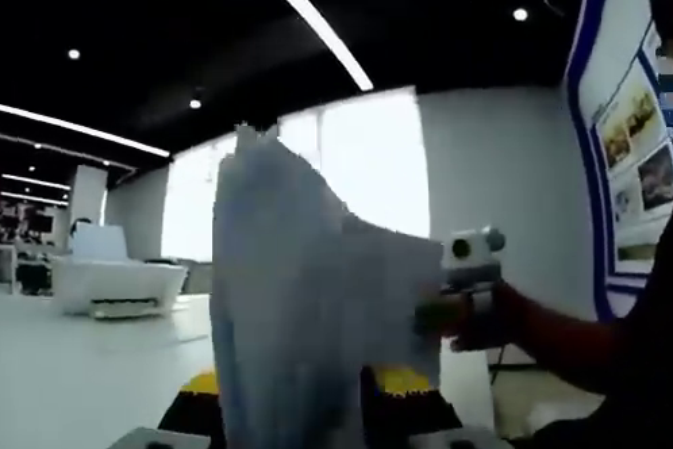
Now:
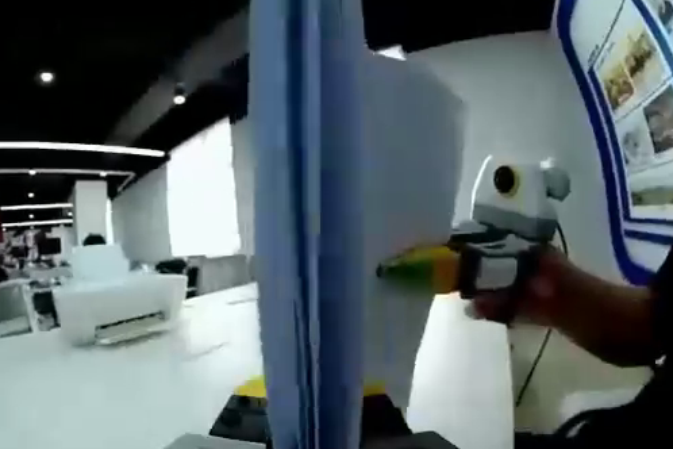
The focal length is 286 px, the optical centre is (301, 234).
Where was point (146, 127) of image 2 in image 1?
[157, 125]
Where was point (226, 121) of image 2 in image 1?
[235, 134]
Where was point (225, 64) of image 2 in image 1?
[245, 77]
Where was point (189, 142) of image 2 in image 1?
[196, 149]
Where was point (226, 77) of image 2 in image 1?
[244, 91]
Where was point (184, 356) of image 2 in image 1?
[172, 340]
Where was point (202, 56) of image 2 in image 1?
[224, 66]
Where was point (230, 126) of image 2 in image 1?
[239, 139]
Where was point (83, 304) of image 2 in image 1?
[80, 276]
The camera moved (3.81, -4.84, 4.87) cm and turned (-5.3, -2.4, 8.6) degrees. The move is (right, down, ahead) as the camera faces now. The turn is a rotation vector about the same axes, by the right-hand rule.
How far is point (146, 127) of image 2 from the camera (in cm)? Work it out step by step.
Same point in image 1: (157, 125)
Lens distortion: too large to triangulate
Depth by eye ≈ 345.3 cm
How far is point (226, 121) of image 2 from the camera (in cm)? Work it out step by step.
Same point in image 1: (235, 134)
Lens distortion: too large to triangulate
Depth by eye ≈ 354.0 cm
